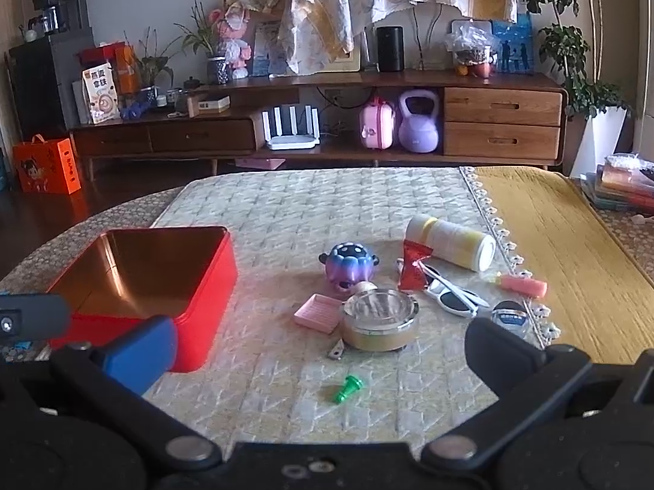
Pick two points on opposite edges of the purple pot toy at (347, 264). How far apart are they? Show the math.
Actual size ≈ 5.8 cm
Edges: (324, 273), (375, 254)
Apparent size = √((375 - 324)² + (273 - 254)²) = 54 px
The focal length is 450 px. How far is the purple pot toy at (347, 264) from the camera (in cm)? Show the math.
Depth = focal length · actual size / apparent size = 450 · 5.8 / 54 = 48.3 cm
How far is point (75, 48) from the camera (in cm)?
216.7
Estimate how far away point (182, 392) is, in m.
0.362
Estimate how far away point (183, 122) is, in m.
2.026
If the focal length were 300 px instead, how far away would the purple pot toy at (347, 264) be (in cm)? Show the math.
Depth = focal length · actual size / apparent size = 300 · 5.8 / 54 = 32.2 cm
